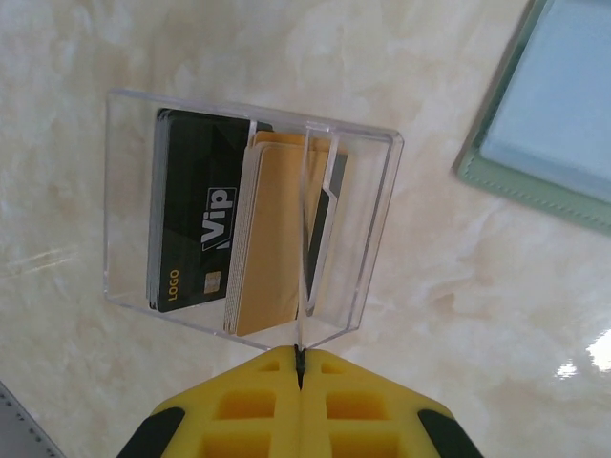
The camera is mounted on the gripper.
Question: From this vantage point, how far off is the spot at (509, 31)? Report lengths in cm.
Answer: ~14.8 cm

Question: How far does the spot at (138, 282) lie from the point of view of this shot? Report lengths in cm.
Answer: ~26.7 cm

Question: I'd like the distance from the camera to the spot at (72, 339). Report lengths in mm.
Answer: ~316 mm

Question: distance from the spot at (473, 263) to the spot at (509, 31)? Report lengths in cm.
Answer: ~9.8 cm

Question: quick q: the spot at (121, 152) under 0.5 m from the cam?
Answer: Yes

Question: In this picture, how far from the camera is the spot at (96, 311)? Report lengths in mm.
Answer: ~295 mm

